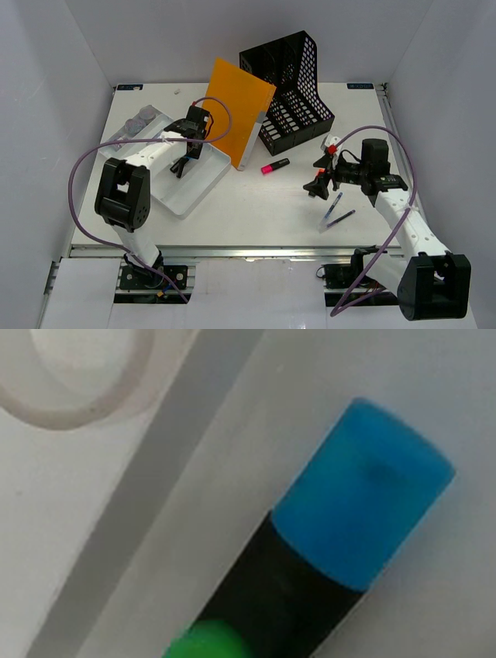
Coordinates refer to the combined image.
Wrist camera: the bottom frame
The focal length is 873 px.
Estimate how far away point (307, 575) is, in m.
0.186
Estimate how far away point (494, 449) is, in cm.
17.8
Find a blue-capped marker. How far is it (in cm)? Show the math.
Pixel: (341, 515)
Edges: (245, 645), (410, 429)
Apparent size = √((410 − 245)² + (645 − 429)²) = 272 px
Physical size ≈ 6.0 cm
Depth = focal length × physical size ÷ apparent size = 873 × 6.0 ÷ 272 = 19.3 cm
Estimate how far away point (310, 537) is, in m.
0.183
